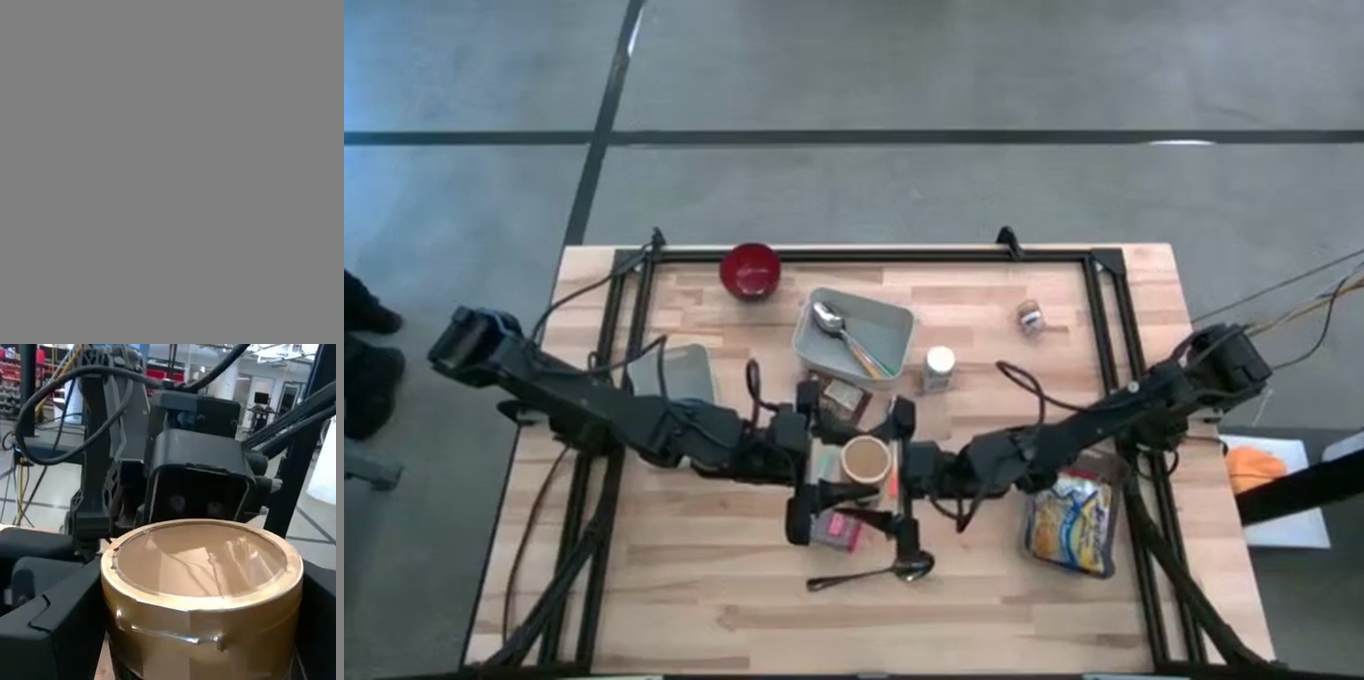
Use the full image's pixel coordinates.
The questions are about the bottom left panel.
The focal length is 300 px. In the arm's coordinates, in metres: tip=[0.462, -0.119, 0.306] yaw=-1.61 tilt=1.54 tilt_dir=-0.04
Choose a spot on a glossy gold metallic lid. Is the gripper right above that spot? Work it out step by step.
Glossy gold metallic lid: pixel (202, 568)
Spot straight below the gripper: (192, 567)
Gap right in the image ~ -0.001 m
Gap up in the image ~ -0.020 m
Image right, in the arm's axes = (cos(yaw), sin(yaw)) = (cos(-1.61), sin(-1.61)) = (-0.039, -0.999)
Image up, in the arm's axes = (-sin(yaw), cos(yaw)) = (0.999, -0.039)
Move = gap right * image right + gap up * image up = -0.001 * (-0.039, -0.999) + (-0.020) * (0.999, -0.039) = (-0.020, 0.002) m
Target = tip + move = (0.462, -0.119) + (-0.020, 0.002) = (0.442, -0.117) m
Distance to move = sqrt((-0.020)**2 + 0.002**2) = 0.02010 m
Lined up (within 0.02 m)? 0.02010 >= 0.02, so no
